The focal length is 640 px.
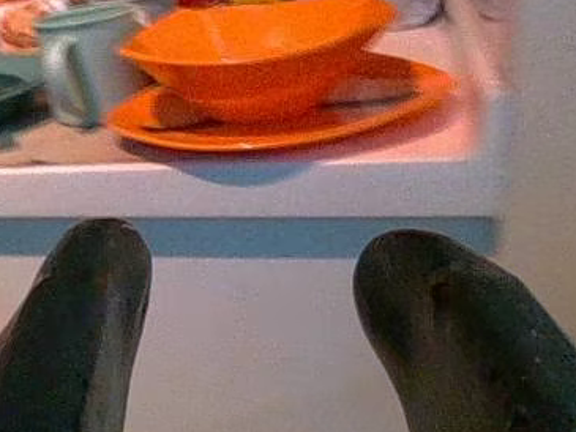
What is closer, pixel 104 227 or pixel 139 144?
pixel 104 227

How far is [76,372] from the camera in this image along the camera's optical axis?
6.0cm

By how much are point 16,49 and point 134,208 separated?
17.20 inches

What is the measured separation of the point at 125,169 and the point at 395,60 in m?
0.211

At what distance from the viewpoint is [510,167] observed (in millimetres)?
331

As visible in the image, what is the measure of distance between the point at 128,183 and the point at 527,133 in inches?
8.55

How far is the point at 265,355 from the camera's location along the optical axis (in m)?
0.436

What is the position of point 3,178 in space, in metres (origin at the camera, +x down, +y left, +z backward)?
(-0.024, 0.182, -0.394)

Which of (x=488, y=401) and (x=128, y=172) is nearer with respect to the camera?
(x=488, y=401)

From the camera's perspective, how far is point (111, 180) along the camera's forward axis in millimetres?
379

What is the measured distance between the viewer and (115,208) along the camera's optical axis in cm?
38.8

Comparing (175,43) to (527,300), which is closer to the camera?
(527,300)

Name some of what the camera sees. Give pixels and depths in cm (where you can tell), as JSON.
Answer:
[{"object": "orange bowl", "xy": [256, 48]}, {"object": "flat orange plate", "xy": [280, 119], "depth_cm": 40.2}, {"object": "bench", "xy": [179, 189], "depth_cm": 37.3}, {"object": "pale grey-green mug", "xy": [84, 63], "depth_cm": 43.9}]

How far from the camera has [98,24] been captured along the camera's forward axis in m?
0.434

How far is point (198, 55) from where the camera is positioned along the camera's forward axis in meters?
0.472

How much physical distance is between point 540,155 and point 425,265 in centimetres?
26.1

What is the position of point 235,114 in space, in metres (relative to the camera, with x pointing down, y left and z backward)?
(-0.062, 0.032, -0.393)

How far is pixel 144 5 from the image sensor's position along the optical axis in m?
0.518
